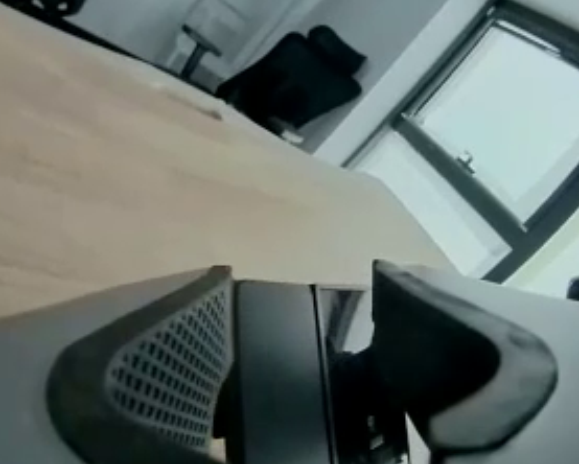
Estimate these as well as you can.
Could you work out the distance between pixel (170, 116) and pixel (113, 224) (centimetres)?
roughly 20.5 centimetres
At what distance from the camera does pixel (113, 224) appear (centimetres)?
Close to 22.7 centimetres.
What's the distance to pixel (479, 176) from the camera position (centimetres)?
Maybe 137.0 centimetres.
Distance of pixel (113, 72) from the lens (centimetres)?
The camera is 33.7 centimetres from pixel (113, 72).
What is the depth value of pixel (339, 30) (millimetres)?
Depth: 1552 millimetres.
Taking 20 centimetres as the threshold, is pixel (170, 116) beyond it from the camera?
yes
